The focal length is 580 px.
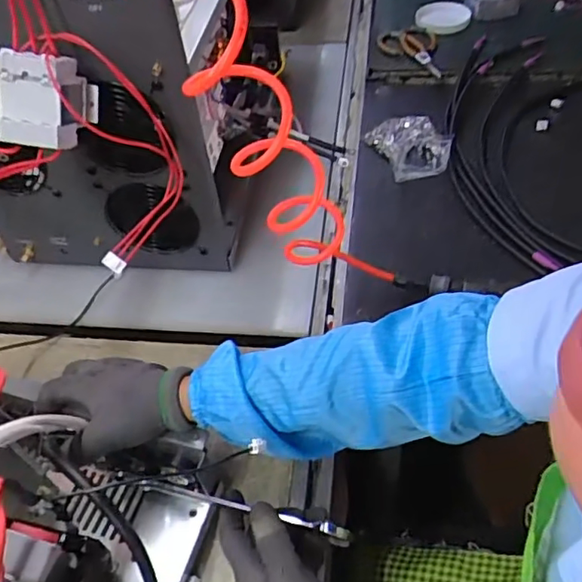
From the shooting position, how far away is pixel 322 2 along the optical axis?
4.101 ft

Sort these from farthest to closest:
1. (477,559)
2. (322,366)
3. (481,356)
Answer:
1. (477,559)
2. (322,366)
3. (481,356)

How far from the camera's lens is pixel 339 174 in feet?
2.793

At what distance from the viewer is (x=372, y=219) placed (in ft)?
2.512

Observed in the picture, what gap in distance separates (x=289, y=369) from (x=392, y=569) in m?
0.368

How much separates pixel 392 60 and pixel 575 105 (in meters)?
0.301

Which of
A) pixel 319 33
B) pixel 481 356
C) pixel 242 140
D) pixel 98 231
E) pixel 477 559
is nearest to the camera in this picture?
pixel 481 356

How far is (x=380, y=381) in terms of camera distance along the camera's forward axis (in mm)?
422

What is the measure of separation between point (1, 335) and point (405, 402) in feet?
1.773

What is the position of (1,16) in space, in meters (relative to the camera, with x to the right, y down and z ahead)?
(-0.256, -0.243, 0.510)

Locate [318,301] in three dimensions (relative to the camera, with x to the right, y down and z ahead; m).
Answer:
(0.034, 0.013, 0.709)

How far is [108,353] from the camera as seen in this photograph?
2.265 feet

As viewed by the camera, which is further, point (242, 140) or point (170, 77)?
point (242, 140)

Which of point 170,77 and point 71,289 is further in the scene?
point 71,289

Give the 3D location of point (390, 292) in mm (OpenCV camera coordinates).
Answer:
(117, 1, 678)

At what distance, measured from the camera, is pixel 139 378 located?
0.511 metres

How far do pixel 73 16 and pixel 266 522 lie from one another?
46.0 centimetres

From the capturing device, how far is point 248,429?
0.473 meters

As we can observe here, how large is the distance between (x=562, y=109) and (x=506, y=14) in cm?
27.9

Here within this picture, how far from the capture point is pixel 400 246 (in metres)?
0.717

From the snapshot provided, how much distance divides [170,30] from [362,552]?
24.45 inches

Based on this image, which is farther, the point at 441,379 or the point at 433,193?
the point at 433,193

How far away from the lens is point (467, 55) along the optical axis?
98.8 cm
